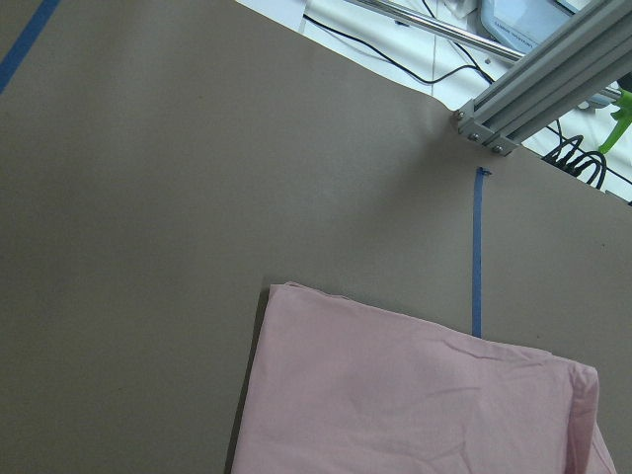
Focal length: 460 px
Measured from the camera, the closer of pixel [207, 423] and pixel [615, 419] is pixel [207, 423].
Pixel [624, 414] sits 43.5 cm from the camera.
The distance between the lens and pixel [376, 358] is 34.4 cm.
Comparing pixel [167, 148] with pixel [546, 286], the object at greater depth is pixel [546, 286].
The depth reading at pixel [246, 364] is 30.3 cm.
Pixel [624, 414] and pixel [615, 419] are 1.5 cm apart.
